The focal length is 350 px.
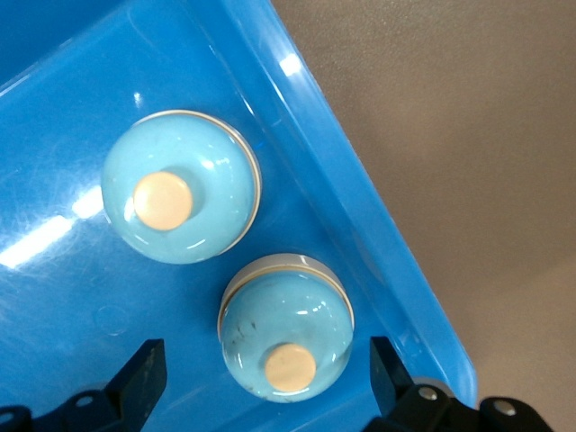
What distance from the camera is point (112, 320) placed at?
0.169m

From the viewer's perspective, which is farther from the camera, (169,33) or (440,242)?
(440,242)

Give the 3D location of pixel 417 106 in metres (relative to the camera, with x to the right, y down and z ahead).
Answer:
(0.057, -0.050, 0.157)

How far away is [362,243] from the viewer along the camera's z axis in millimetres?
139

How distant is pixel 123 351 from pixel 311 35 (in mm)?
174

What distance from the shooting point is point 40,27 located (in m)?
0.128

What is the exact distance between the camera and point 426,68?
15.3 cm

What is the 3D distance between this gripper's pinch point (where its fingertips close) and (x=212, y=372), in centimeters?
3.9

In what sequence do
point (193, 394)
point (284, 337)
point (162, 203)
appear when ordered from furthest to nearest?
point (193, 394) > point (284, 337) > point (162, 203)

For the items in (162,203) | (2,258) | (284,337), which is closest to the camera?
(162,203)

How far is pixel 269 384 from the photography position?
0.137 meters

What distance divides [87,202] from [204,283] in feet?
0.211

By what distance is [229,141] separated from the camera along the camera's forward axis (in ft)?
0.432

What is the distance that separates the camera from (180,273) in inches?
6.52

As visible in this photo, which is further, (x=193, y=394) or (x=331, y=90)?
(x=193, y=394)

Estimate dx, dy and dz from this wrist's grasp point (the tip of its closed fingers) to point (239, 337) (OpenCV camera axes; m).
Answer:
(-0.009, -0.012, -0.024)

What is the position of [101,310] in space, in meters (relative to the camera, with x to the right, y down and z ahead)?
(-0.092, 0.045, 0.168)

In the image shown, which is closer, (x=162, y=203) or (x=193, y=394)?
(x=162, y=203)

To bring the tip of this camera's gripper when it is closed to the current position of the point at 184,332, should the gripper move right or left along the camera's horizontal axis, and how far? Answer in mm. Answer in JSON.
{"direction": "left", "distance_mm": 42}

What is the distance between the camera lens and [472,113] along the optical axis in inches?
6.25

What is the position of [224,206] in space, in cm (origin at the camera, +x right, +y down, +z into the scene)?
(-2.4, -0.4, 12.7)

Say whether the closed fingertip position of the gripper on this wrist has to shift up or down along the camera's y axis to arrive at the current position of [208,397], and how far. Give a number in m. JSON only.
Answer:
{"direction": "down", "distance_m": 0.035}

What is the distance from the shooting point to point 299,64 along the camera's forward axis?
120 mm

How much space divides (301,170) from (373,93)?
47mm

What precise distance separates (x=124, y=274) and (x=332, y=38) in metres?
0.142

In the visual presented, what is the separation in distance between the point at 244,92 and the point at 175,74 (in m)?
0.029
